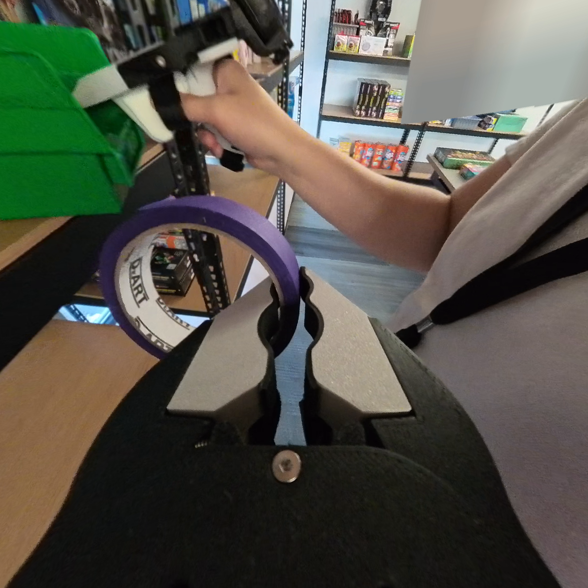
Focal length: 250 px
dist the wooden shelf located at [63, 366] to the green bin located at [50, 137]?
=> Around 73.2 cm.
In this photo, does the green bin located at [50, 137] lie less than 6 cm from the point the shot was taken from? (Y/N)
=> N.
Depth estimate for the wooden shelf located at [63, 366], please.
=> Estimated at 64.6 cm.
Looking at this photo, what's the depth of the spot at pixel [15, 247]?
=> I'd say 17.6 cm.
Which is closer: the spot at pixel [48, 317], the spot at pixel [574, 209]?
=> That would be the spot at pixel [574, 209].
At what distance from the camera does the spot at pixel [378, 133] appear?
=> Roughly 334.5 cm from the viewpoint.
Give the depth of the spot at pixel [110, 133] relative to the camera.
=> Somewhere near 19.6 cm.
